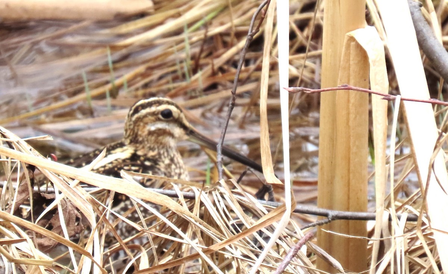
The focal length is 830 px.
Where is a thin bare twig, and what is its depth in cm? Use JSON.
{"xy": [269, 204], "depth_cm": 64.2}
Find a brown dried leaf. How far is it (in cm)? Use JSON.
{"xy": [56, 224], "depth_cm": 64.5}
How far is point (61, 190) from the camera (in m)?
0.619
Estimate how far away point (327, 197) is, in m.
0.632
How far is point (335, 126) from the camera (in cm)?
62.4
